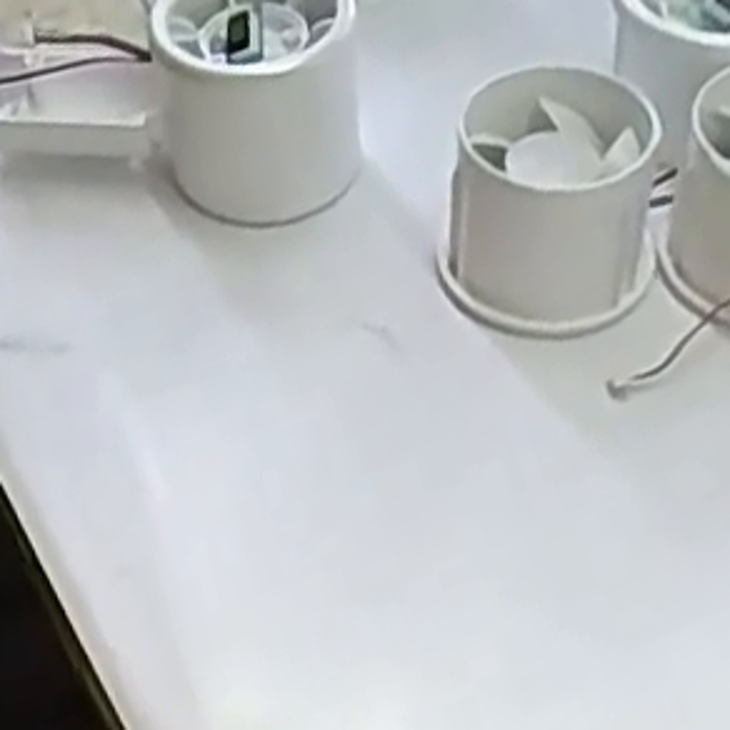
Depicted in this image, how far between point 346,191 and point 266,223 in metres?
0.026

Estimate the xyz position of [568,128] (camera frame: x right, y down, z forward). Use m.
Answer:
(0.055, -0.064, 0.395)

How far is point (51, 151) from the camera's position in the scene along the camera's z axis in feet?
1.417

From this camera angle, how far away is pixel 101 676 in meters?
0.329

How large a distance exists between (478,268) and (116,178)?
0.386ft

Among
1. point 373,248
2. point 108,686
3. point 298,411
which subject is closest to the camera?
point 108,686

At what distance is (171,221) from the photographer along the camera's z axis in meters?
0.425

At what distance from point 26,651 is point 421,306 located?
0.404m

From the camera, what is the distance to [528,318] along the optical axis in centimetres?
39.5

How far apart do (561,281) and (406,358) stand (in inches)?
1.83

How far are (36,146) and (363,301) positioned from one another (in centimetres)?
11.5

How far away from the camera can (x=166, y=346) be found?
1.276ft

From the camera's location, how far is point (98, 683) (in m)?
0.332

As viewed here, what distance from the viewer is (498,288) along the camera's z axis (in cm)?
39.4

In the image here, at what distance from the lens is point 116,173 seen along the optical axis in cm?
43.3

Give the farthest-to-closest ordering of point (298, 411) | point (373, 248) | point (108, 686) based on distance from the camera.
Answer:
point (373, 248), point (298, 411), point (108, 686)

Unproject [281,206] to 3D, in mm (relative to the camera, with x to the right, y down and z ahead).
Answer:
(-25, -47, 426)

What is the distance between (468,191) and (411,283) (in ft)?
0.117

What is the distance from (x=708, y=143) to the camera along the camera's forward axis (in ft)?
1.246

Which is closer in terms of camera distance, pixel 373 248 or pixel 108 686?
pixel 108 686

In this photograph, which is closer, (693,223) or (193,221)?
(693,223)

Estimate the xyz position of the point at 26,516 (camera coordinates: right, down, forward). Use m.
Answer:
(-0.086, 0.038, 0.363)
